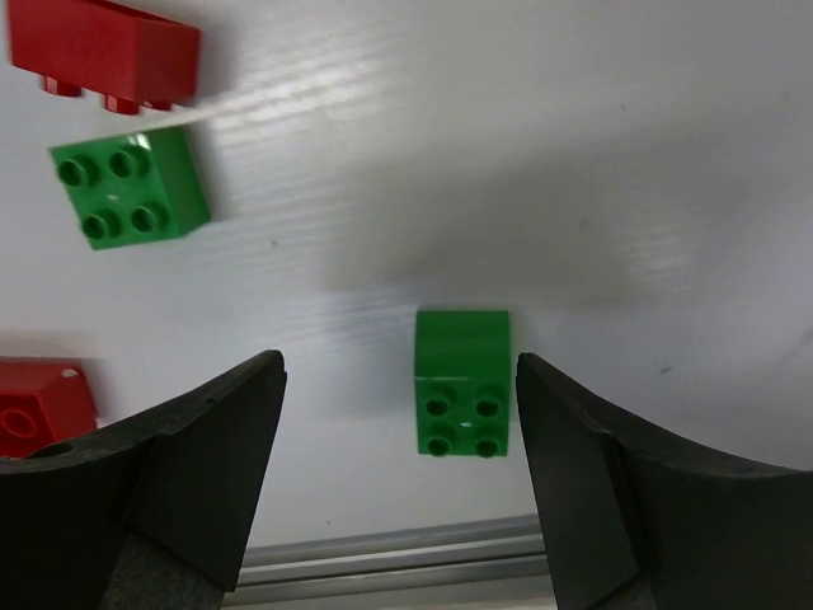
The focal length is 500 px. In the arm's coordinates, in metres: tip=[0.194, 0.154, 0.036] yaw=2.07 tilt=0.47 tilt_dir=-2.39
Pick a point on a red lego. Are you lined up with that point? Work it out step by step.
Red lego: at (125, 54)
Spot straight below the gripper: (408, 334)
Offset right in the image ≈ -0.065 m
Offset up in the image ≈ 0.084 m
Image right, in the arm's axes = (cos(yaw), sin(yaw)) = (cos(2.07), sin(2.07)) = (-0.479, 0.878)
Image up, in the arm's axes = (-sin(yaw), cos(yaw)) = (-0.878, -0.479)
Move = offset right × image right + offset up × image up = -0.065 × (-0.479, 0.878) + 0.084 × (-0.878, -0.479) = (-0.043, -0.097) m
Target = tip + move = (0.194, 0.154) + (-0.043, -0.097) = (0.151, 0.057) m
Length of the move = √((-0.043)² + (-0.097)²) = 0.106 m
Lined up (within 0.02 m)? 0.106 ≥ 0.02, so no
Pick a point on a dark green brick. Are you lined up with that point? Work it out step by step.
Dark green brick: at (134, 189)
Spot straight below the gripper: (408, 334)
Offset right in the image ≈ -0.077 m
Offset up in the image ≈ 0.049 m
Image right, in the arm's axes = (cos(yaw), sin(yaw)) = (cos(2.07), sin(2.07)) = (-0.479, 0.878)
Image up, in the arm's axes = (-sin(yaw), cos(yaw)) = (-0.878, -0.479)
Move = offset right × image right + offset up × image up = -0.077 × (-0.479, 0.878) + 0.049 × (-0.878, -0.479) = (-0.006, -0.091) m
Target = tip + move = (0.194, 0.154) + (-0.006, -0.091) = (0.188, 0.063) m
Length of the move = √((-0.006)² + (-0.091)²) = 0.091 m
Lined up (within 0.02 m)? 0.091 ≥ 0.02, so no
